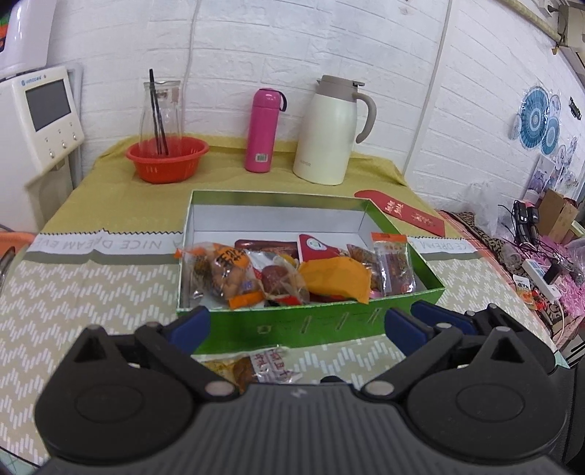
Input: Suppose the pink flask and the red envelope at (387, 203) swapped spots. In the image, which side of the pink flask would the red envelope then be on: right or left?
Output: left
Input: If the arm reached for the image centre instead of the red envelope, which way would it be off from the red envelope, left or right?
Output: left
